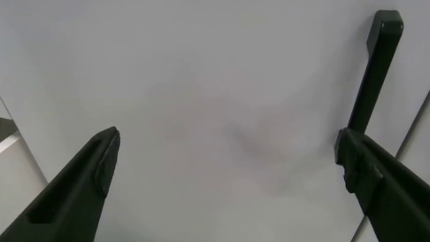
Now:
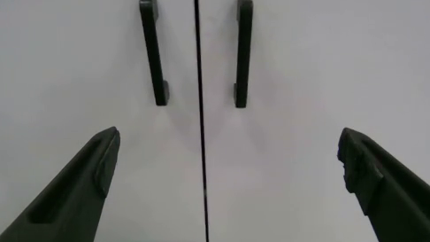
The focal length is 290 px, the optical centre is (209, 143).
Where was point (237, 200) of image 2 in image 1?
out of view
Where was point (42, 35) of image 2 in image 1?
[220, 57]
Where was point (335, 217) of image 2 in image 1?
out of view
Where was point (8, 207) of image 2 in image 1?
[113, 214]
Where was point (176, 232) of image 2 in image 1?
out of view
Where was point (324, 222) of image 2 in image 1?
out of view
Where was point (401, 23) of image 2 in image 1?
out of view
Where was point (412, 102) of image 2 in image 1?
out of view
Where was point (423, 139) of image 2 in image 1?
out of view
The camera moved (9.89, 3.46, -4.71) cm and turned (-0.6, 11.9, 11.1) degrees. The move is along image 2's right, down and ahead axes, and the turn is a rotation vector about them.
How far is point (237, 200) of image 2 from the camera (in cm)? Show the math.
In image 1: out of view, so can't triangulate
Depth ≈ 38.0 cm
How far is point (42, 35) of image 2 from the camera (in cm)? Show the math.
In image 1: (220, 57)
Lens distortion: small
Without the rotation = (220, 57) rotated by (0.6, -11.9, -11.1) degrees = (142, 57)
Shift in x = 142 − 42 = 100 px
Pixels from centre = 142 − 209 = -67 px
Depth = (focal length × move right − pixels from centre × move ahead) / shift = (290 × 9.89 − (-67) × (-4.71)) / 100 = (2868.1 − 315.57) / 100 = 2552.53 / 100 = 25.5 cm
